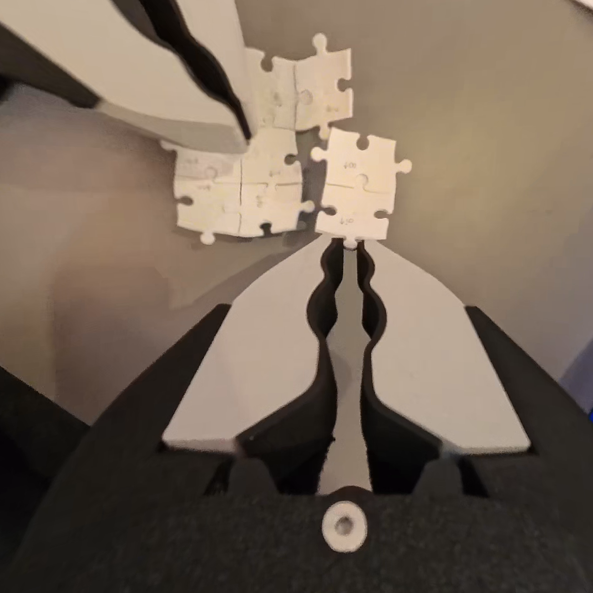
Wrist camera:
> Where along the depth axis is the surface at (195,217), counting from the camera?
17.3 centimetres.
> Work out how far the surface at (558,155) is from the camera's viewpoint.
17.1 centimetres.
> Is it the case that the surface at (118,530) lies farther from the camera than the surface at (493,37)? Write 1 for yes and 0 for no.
0
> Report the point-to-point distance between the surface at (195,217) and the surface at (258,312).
9.6 centimetres.
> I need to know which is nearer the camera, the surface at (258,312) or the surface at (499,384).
The surface at (499,384).
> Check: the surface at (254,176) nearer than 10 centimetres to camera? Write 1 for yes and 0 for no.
0
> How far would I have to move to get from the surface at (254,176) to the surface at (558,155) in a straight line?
15.8 centimetres.
